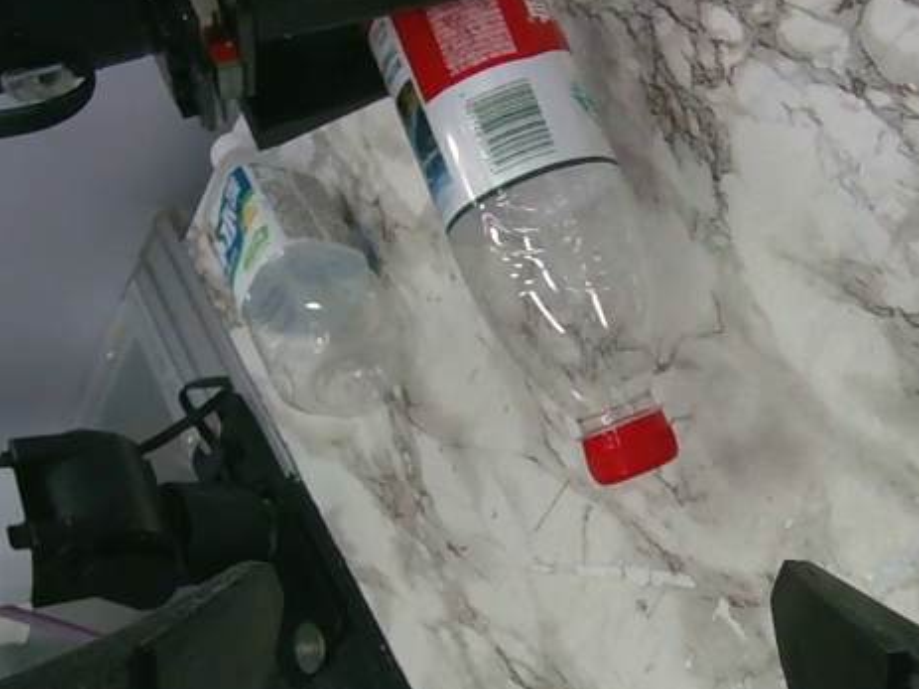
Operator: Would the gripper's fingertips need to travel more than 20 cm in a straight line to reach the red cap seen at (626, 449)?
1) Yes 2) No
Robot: 2
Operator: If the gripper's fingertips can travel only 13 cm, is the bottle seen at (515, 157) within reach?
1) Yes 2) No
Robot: 2
